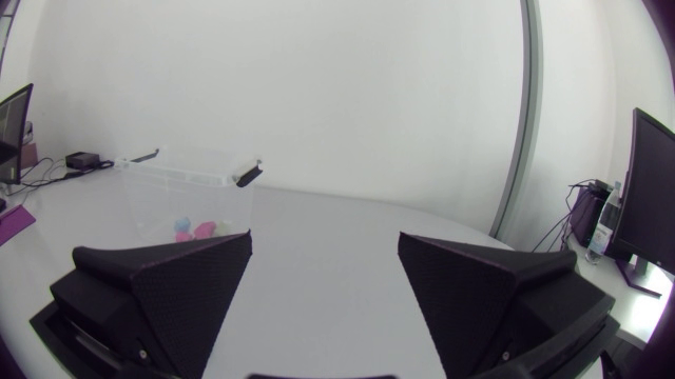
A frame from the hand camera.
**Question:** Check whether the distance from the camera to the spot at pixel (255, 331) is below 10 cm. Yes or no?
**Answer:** no

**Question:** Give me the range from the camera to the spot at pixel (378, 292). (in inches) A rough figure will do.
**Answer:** 15

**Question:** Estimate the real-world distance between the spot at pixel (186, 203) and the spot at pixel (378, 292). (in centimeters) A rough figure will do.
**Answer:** 36

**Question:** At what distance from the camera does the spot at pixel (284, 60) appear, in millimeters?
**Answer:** 684

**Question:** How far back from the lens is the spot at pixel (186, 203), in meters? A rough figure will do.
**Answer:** 0.36

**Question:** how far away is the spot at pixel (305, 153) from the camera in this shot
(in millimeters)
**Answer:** 770

